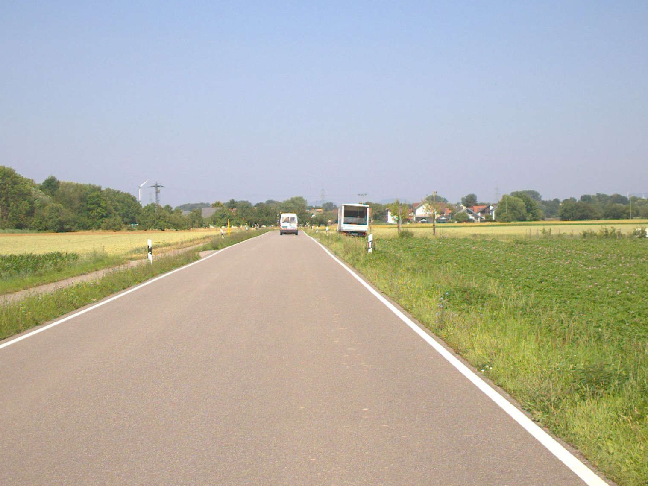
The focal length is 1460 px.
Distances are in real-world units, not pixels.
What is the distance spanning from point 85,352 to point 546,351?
19.2ft

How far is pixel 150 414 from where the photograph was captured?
1147cm

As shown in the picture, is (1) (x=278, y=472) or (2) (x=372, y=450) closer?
(1) (x=278, y=472)

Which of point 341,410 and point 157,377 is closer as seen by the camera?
point 341,410

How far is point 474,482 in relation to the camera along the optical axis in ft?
27.8

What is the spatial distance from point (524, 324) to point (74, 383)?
19.7 feet

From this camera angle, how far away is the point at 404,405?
12.0m

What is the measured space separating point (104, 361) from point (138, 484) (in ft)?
25.9

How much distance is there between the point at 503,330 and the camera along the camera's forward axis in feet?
60.2

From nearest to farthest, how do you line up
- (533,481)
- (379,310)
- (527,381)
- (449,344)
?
(533,481), (527,381), (449,344), (379,310)

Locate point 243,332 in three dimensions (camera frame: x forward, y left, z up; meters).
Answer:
(19.52, 1.08, -1.19)

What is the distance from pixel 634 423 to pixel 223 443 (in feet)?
9.34

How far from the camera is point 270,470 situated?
346 inches

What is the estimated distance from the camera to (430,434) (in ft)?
34.6

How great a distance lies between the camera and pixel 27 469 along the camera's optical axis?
913 cm

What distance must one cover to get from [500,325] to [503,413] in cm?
689

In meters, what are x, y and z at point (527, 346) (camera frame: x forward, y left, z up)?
(16.21, -2.25, -1.13)

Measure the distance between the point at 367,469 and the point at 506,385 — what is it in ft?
15.2

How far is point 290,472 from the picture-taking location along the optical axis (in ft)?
29.1

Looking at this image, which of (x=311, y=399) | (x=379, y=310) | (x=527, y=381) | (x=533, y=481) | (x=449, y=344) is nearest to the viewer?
(x=533, y=481)

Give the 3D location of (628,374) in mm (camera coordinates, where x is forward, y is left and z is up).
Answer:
(12086, -2509, -1072)

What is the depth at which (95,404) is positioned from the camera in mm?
12259

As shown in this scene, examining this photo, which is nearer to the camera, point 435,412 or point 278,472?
point 278,472
